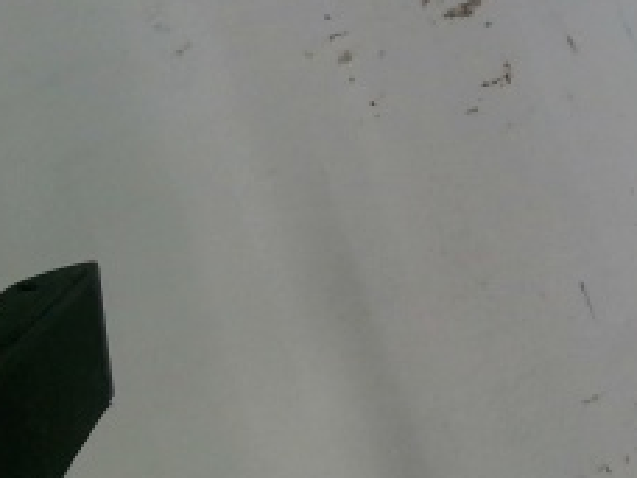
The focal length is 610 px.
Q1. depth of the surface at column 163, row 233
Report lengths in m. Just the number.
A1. 0.248

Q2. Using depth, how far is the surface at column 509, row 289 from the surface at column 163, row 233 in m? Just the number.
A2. 0.142

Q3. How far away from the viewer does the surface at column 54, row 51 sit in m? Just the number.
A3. 0.257

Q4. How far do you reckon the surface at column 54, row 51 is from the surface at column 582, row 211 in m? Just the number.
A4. 0.229

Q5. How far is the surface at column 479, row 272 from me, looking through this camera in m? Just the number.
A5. 0.244

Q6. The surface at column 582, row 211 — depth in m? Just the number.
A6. 0.245

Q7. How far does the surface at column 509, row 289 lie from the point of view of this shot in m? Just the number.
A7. 0.243

